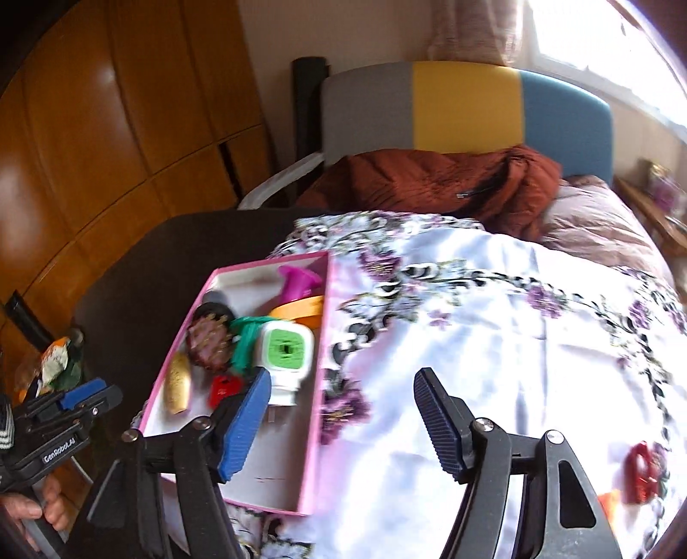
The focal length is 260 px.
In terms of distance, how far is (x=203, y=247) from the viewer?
0.508 m

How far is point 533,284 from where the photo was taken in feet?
0.928

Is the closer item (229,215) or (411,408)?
(411,408)

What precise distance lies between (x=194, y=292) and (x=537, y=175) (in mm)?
777

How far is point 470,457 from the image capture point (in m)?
0.063

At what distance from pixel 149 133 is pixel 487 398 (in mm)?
1242

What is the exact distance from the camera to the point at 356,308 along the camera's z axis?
30.4 centimetres

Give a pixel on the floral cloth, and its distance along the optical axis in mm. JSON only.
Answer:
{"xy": [493, 344], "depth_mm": 239}

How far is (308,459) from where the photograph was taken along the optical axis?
161 millimetres

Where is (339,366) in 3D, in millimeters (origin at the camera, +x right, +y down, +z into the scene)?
(-2, 65, 259)

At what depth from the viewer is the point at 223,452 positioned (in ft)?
0.205

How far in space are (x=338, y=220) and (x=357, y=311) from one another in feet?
0.643

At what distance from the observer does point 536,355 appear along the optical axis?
21.8 centimetres

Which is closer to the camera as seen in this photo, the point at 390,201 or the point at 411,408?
the point at 411,408

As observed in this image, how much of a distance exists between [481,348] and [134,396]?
0.430 m

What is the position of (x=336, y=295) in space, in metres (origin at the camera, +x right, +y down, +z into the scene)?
(-0.006, -0.006, 0.321)

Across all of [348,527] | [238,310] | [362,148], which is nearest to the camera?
[348,527]
